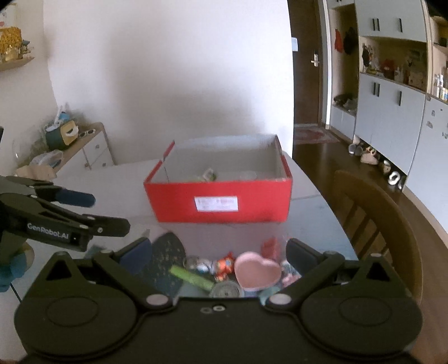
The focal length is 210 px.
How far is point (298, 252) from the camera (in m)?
0.111
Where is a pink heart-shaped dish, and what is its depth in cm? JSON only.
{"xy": [257, 270], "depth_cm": 29.6}
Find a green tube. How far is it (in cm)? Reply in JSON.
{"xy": [191, 277], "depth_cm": 29.8}
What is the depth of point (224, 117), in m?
1.211
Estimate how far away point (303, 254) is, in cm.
10.6
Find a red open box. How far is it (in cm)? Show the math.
Position in the image: (221, 200)
Opposite edges: (144, 181), (292, 177)
Size in the image = √((292 − 144)² + (181 − 177)²) = 148 px
True size ≈ 26.8 cm
Depth = focal length × true size / size in the image = 210 × 26.8 / 148 = 38.0 cm
